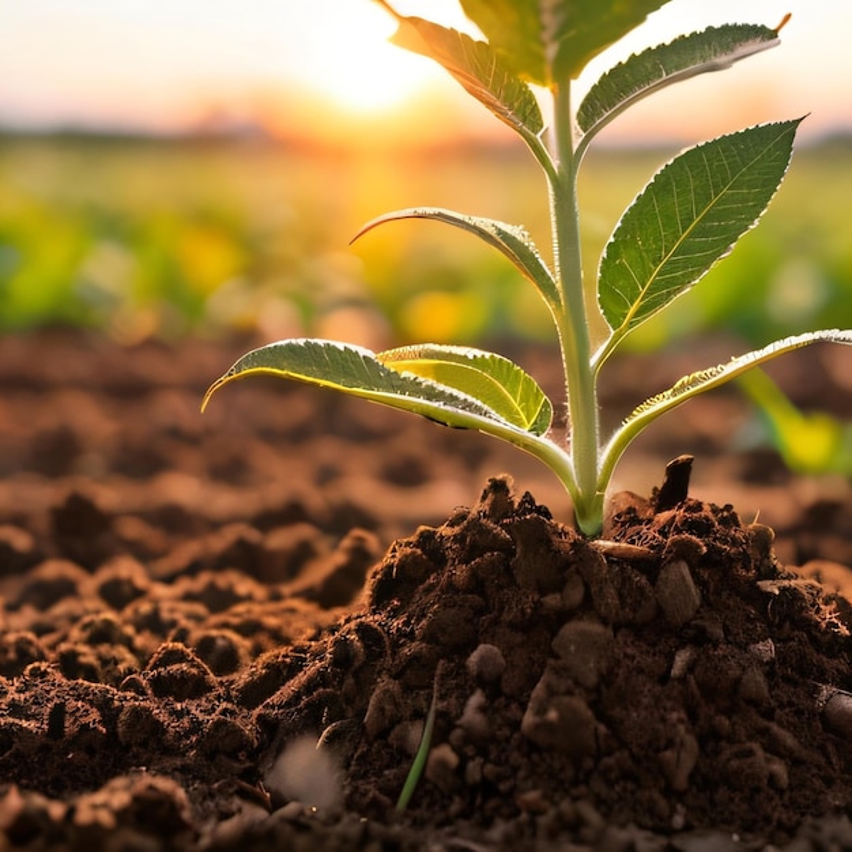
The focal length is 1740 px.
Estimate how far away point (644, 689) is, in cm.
47.0
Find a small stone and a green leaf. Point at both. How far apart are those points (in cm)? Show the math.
Small stone: pixel (561, 723), depth ≈ 45.5 cm
Green leaf: pixel (362, 383), depth ≈ 49.1 cm
Offset in the image plane ≈ 10.4 cm
Depth offset = 49.1 - 45.5 = 3.6 cm
Total distance = √(offset in the image plane² + depth offset²) = √(10.4² + 3.6²) = 11.0 cm
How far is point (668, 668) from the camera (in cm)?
47.8
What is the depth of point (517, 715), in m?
0.466
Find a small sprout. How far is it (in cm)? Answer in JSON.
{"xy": [419, 753], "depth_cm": 46.5}
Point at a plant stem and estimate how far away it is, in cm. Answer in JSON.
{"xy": [575, 319], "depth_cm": 51.2}
